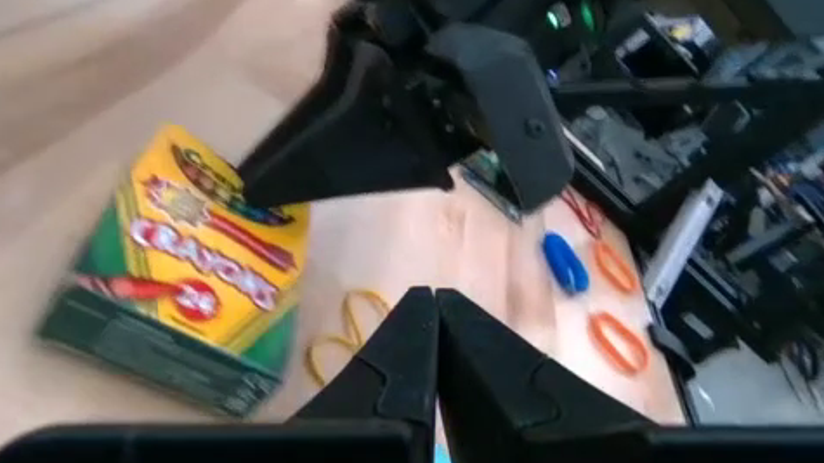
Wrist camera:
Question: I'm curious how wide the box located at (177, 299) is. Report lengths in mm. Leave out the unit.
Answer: 74

